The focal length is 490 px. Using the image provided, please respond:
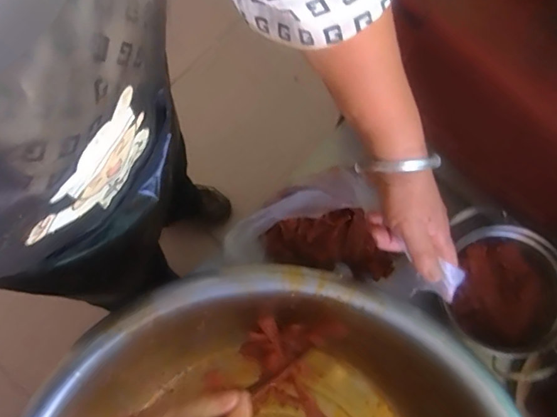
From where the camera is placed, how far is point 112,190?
1.251ft

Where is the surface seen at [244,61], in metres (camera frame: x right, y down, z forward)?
(-0.089, -0.378, 1.280)

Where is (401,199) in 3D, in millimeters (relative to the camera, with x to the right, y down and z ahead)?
(103, -8, 418)

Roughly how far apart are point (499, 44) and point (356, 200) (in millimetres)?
218

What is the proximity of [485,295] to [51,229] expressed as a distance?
549mm

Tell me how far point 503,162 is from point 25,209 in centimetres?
53.2

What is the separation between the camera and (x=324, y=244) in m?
0.677

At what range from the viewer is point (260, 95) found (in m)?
1.305

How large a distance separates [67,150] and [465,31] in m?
0.447

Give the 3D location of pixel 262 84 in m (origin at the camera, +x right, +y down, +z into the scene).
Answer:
(-0.043, -0.321, 1.297)

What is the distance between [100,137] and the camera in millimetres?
268

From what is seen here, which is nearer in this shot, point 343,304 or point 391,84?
point 391,84

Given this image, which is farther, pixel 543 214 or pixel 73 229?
pixel 543 214

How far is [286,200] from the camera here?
2.019 ft

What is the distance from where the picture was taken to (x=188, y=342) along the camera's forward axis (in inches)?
24.39

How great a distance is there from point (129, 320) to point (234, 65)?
921 mm

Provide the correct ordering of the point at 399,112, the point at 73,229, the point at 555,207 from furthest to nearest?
the point at 555,207
the point at 399,112
the point at 73,229

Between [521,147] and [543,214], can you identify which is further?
[543,214]

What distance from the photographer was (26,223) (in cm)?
25.9

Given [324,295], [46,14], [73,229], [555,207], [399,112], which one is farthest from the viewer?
[555,207]

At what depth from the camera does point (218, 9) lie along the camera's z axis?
1.230 meters

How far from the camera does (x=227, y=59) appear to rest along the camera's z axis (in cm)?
128.4

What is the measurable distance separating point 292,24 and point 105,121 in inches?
7.06
